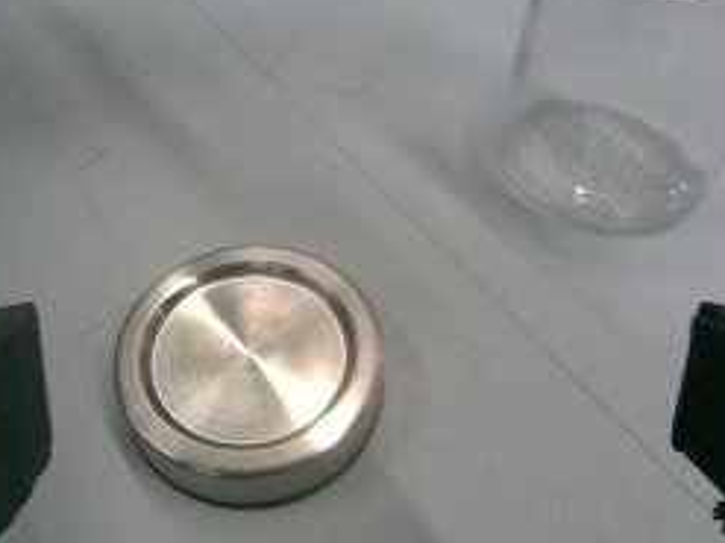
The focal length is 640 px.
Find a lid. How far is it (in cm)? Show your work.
Location: (248, 350)
Endpoints: (118, 375), (380, 375)
Size in pixels = 380 − 118 = 262 px
Actual size ≈ 6.8 cm
Depth = focal length × actual size / size in pixels = 640 × 6.8 / 262 = 16.6 cm
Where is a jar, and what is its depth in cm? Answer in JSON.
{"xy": [676, 19], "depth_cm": 17.1}
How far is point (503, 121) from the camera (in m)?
0.252
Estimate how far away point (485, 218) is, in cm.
22.1
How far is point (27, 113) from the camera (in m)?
0.262
